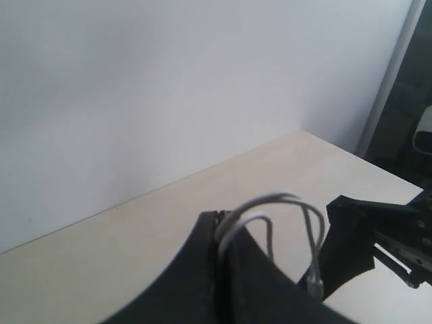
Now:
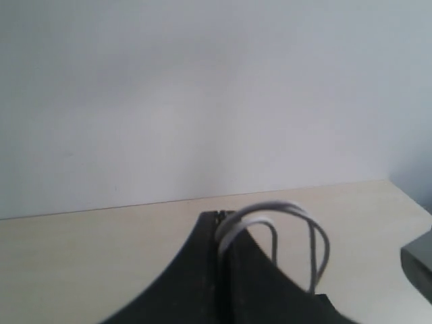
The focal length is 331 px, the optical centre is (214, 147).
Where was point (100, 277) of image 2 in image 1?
[36, 315]
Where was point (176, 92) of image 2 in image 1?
[62, 104]
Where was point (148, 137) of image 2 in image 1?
[47, 157]
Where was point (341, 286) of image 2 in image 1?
[276, 240]
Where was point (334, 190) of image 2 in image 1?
[256, 153]
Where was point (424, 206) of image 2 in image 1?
[338, 144]
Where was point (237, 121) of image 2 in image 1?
[140, 116]
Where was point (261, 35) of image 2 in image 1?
[135, 25]
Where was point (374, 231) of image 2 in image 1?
[296, 180]
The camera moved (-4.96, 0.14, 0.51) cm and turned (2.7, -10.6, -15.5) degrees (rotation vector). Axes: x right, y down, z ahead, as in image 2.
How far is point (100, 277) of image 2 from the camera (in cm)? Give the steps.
Same point in image 1: (36, 315)
Lens distortion: small
With the camera's turn undone = (36, 315) rotated by (-2.7, 10.6, 15.5) degrees = (69, 276)
Shift in x = 69 − 100 = -31 px
Pixels from centre = 69 − 214 = -145 px
Depth = (focal length × move right − pixels from centre × move ahead) / shift = (331 × (-4.96) − (-145) × 0.51) / (-31) = (-1641.76 − (-73.95)) / (-31) = -1567.81 / (-31) = 50.6 cm
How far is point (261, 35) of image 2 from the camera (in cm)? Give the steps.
Same point in image 1: (135, 25)
Lens distortion: small
With the camera's turn undone = (135, 25) rotated by (-2.7, 10.6, 15.5) degrees = (230, 36)
Shift in x = 230 − 261 = -31 px
Pixels from centre = 230 − 214 = 16 px
Depth = (focal length × move right − pixels from centre × move ahead) / shift = (331 × (-4.96) − 16 × 0.51) / (-31) = (-1641.76 − 8.16) / (-31) = -1649.92 / (-31) = 53.2 cm
